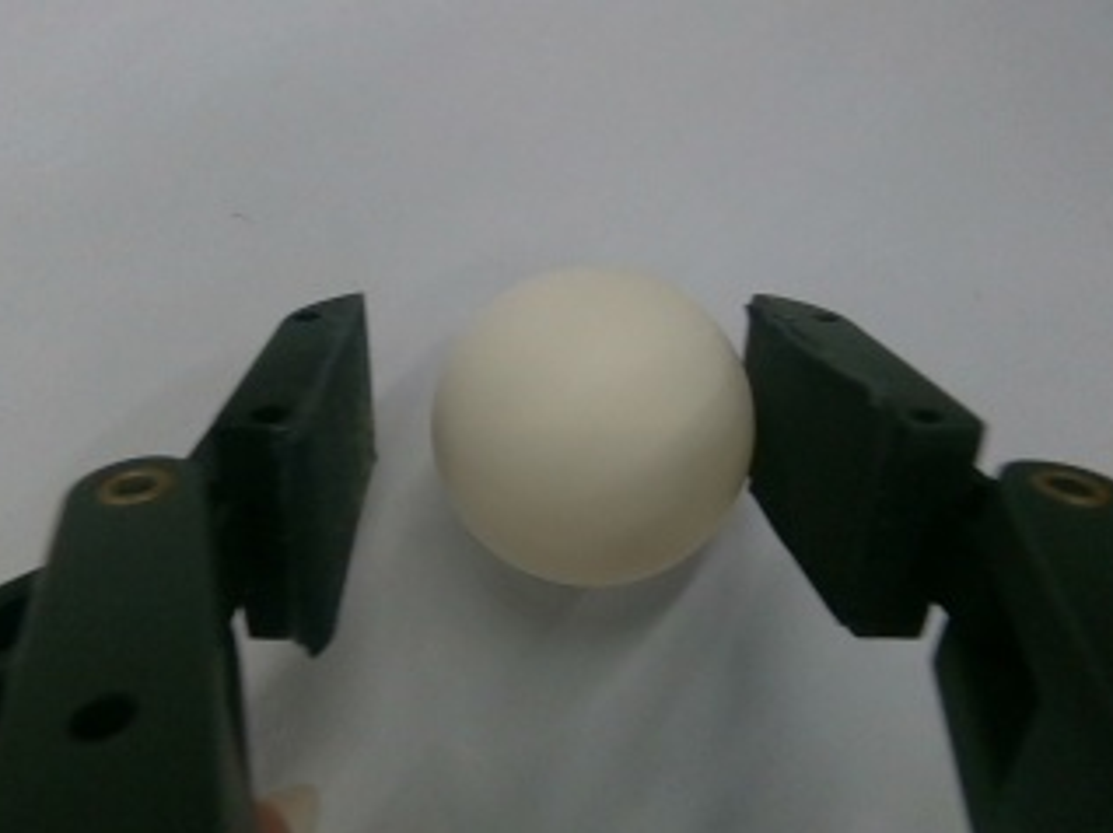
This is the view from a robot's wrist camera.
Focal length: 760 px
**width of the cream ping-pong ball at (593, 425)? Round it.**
Around 4 cm across.

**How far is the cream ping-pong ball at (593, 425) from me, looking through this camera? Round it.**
Looks like 8 cm.

